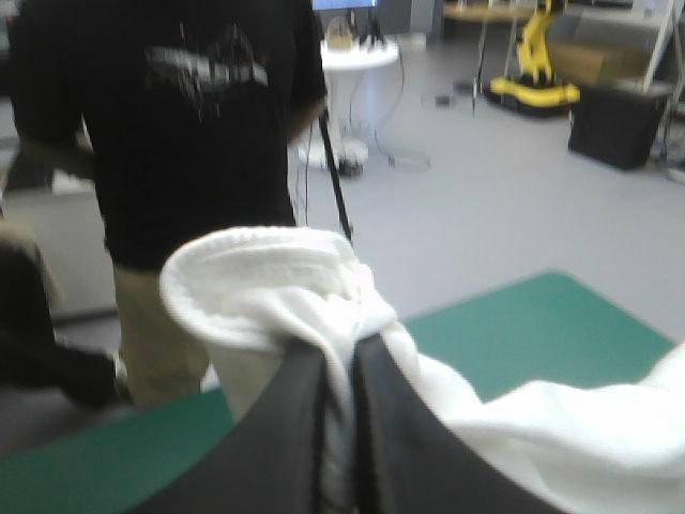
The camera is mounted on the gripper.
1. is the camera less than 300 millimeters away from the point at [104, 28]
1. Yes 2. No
2
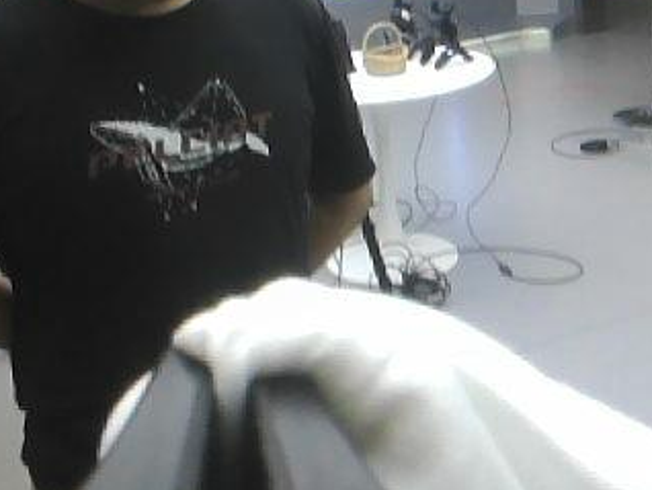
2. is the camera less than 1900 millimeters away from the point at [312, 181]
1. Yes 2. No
1
